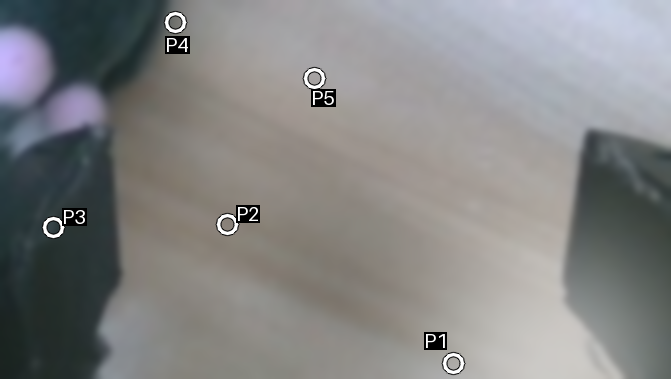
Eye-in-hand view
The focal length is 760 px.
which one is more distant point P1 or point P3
Point P1.

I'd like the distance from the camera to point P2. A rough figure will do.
About 14 cm.

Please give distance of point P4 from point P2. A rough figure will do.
About 4 cm.

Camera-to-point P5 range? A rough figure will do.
About 14 cm.

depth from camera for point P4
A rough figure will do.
About 14 cm.

